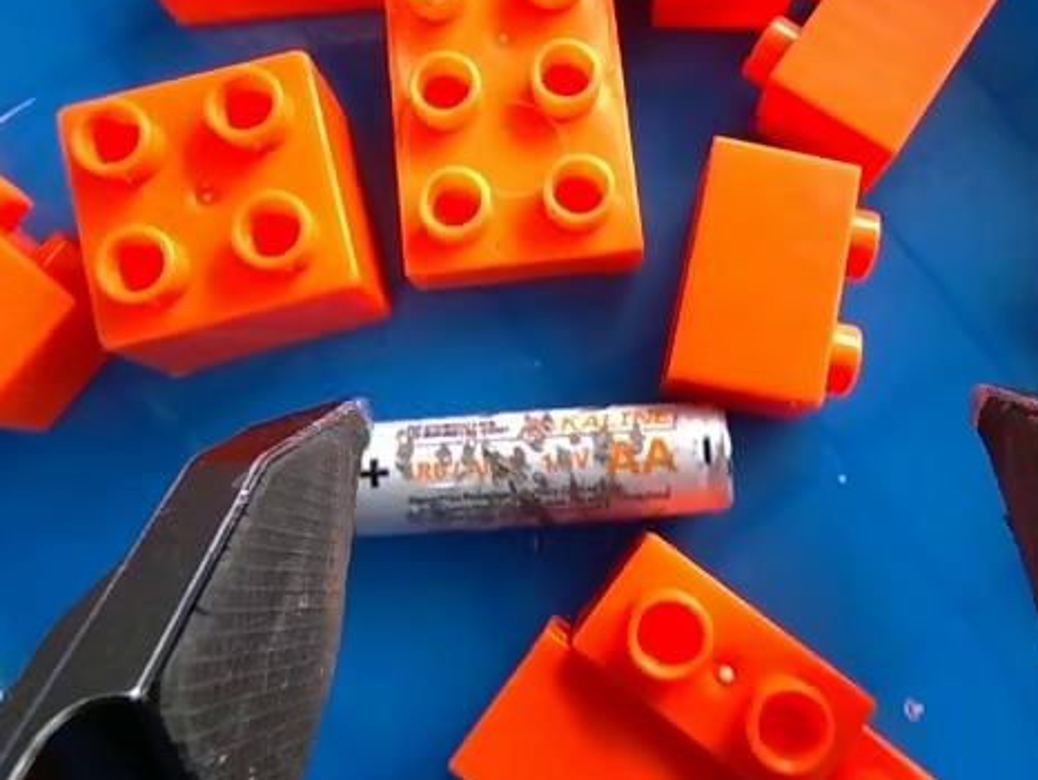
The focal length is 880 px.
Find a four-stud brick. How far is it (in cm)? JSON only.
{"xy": [219, 210], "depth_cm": 10.6}
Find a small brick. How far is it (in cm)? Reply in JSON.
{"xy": [774, 277], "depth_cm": 10.9}
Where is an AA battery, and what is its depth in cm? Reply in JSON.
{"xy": [544, 469], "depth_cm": 10.8}
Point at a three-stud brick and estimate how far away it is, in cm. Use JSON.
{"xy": [707, 734], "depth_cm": 9.5}
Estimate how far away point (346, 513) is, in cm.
8.9
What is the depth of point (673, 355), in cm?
10.7
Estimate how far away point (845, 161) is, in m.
0.120
